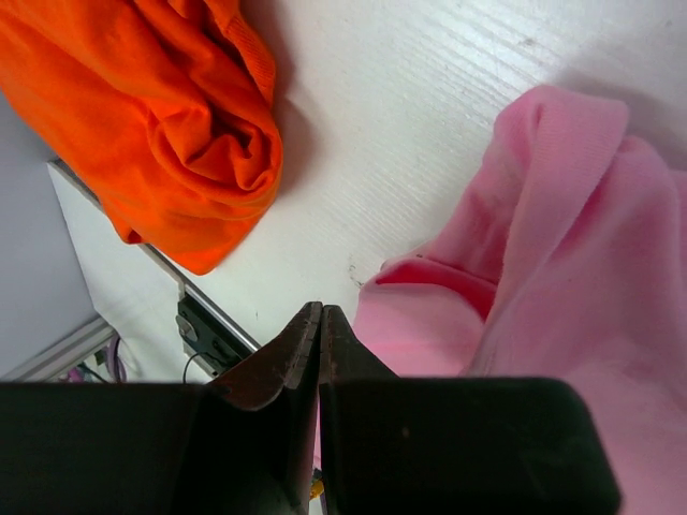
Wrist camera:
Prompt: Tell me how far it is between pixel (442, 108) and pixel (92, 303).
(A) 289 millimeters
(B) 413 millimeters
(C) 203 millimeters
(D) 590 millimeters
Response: (D) 590 millimeters

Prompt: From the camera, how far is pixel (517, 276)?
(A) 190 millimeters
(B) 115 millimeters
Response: (B) 115 millimeters

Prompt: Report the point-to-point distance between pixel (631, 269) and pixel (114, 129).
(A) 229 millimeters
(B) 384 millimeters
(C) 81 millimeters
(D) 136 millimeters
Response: (A) 229 millimeters

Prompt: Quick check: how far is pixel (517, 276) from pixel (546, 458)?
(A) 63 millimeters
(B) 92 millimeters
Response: (B) 92 millimeters

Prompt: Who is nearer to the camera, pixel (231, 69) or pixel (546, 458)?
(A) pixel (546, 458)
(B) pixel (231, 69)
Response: (A) pixel (546, 458)

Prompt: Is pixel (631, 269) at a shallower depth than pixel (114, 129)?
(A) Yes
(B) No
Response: (A) Yes

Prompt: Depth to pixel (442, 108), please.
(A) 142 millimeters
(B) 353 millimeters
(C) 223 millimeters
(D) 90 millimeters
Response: (A) 142 millimeters

